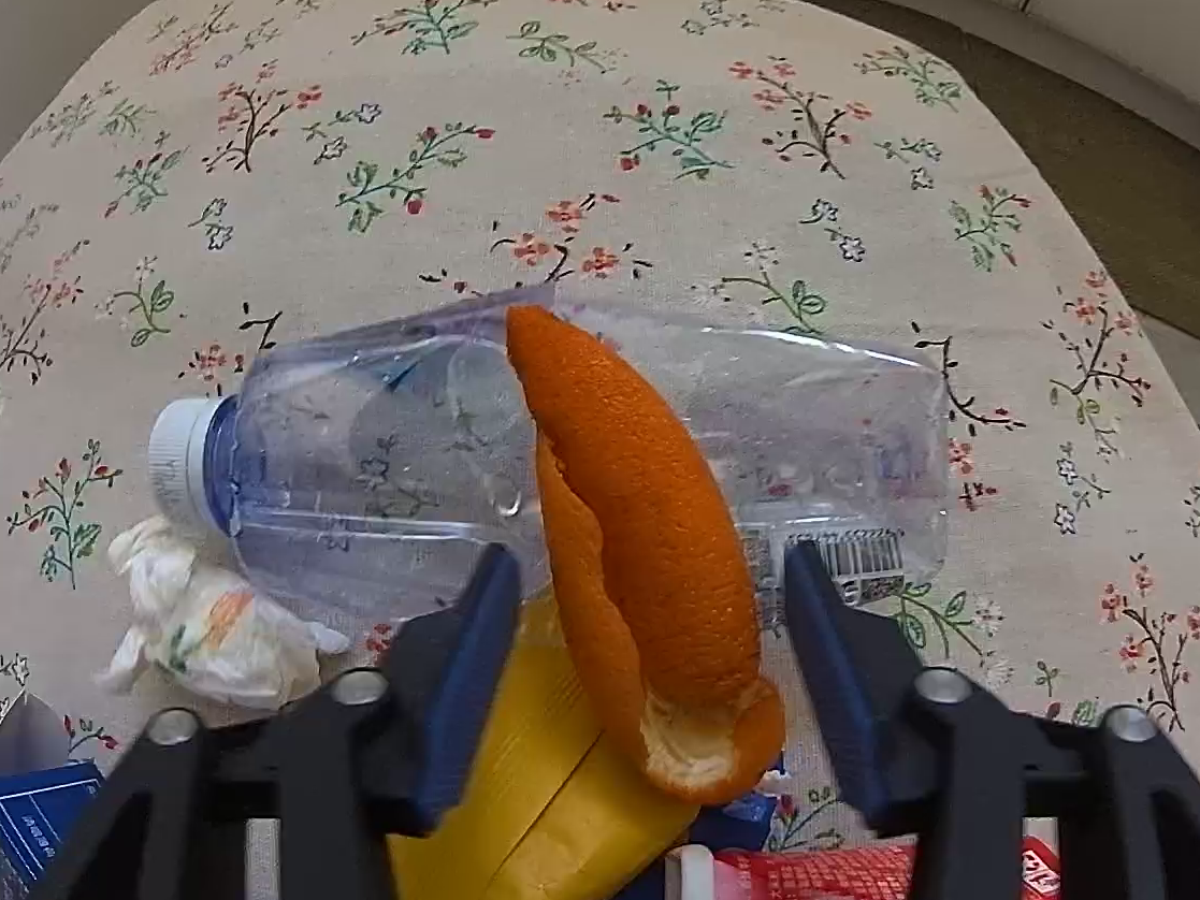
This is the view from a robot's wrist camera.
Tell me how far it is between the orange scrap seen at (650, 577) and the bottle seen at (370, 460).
~2.4 inches.
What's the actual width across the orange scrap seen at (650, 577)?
~1.2 inches.
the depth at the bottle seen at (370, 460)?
~4.8 inches.
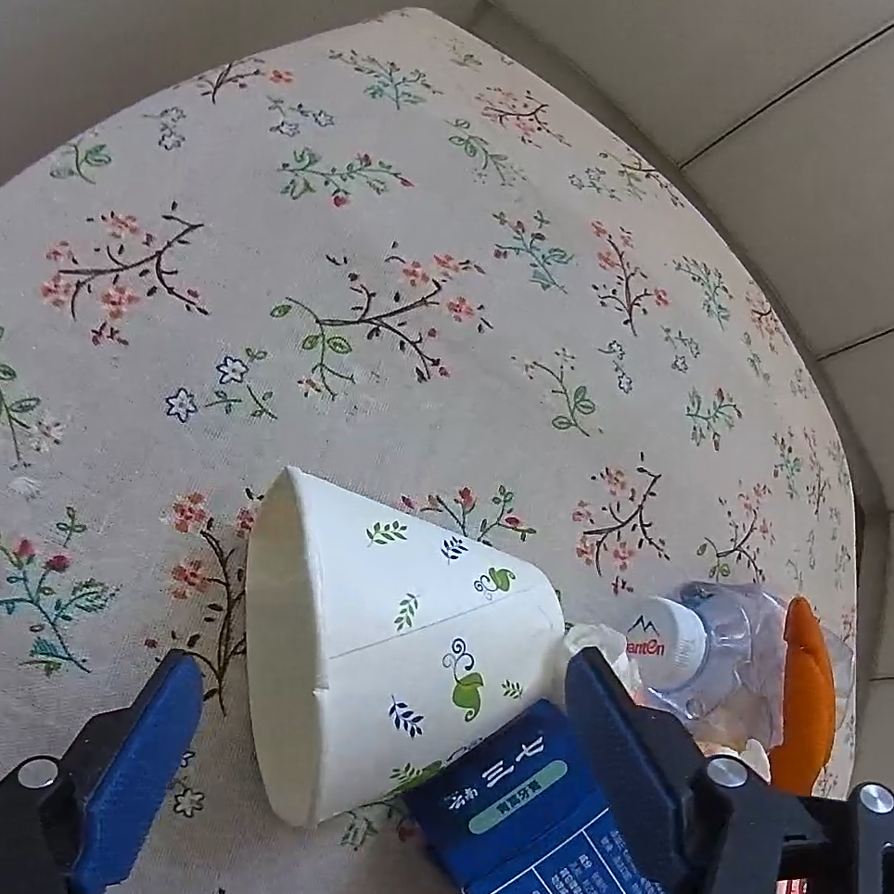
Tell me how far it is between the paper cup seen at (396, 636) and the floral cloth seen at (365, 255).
~5.2 inches.
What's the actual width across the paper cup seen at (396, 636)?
~2.8 inches.
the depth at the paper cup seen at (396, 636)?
~4.9 inches.
